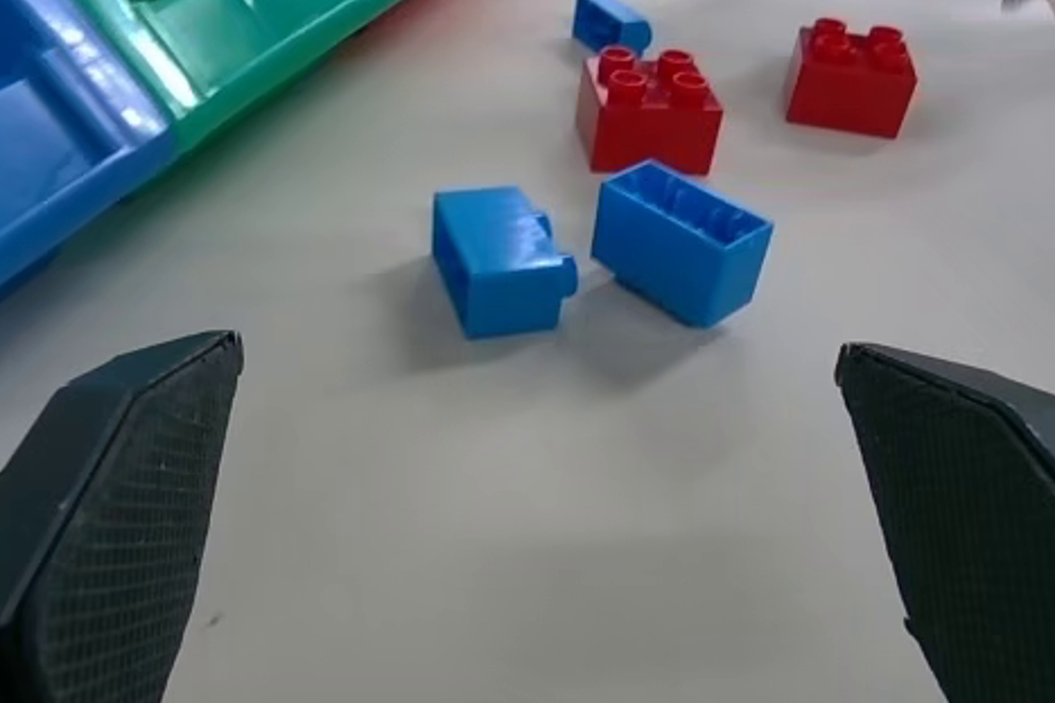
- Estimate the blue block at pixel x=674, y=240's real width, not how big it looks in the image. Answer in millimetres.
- 26 mm.
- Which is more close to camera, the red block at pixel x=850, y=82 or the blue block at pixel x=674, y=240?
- The blue block.
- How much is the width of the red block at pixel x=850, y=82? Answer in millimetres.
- 34 mm.
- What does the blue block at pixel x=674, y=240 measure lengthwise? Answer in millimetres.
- 36 mm.
